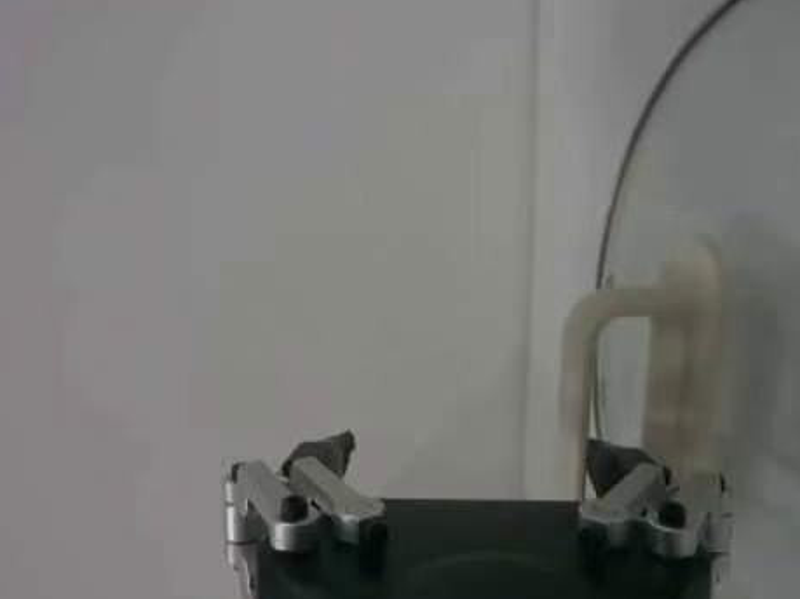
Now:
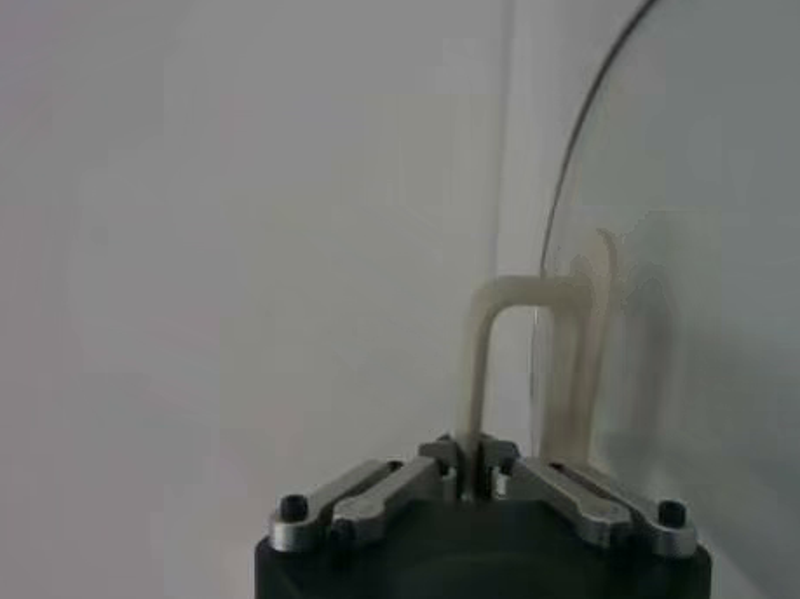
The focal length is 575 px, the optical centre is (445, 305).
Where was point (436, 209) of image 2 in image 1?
[470, 213]
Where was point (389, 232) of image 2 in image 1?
[424, 238]
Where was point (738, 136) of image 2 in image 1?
out of view
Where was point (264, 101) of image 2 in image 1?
[294, 115]
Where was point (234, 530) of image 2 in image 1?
hidden
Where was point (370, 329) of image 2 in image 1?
[409, 336]
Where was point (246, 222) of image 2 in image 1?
[281, 236]
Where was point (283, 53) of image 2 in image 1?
[311, 65]
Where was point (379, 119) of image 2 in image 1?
[409, 125]
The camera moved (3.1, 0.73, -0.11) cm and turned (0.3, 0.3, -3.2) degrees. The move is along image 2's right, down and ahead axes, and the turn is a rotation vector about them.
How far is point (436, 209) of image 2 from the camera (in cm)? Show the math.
Same point in image 1: (470, 213)
Lens distortion: small
Corrected for the turn = (470, 213) rotated by (-0.3, -0.3, 3.2) degrees = (472, 218)
Parallax in x = 472 - 436 = 36 px
Pixels from centre = 472 - 445 = 27 px
Depth = (focal length · move right - pixels from centre · move ahead) / parallax = (575 · 3.1 - 27 · (-0.11)) / 36 = (1782.5 - (-2.97)) / 36 = 1785.47 / 36 = 49.6 cm
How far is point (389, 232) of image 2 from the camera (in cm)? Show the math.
Same point in image 1: (424, 238)
Lens distortion: small
Corrected for the turn = (424, 238) rotated by (-0.3, -0.3, 3.2) degrees = (425, 240)
Parallax in x = 425 - 389 = 36 px
Pixels from centre = 425 - 445 = -20 px
Depth = (focal length · move right - pixels from centre · move ahead) / parallax = (575 · 3.1 - (-20) · (-0.11)) / 36 = (1782.5 - 2.2) / 36 = 1780.3 / 36 = 49.5 cm
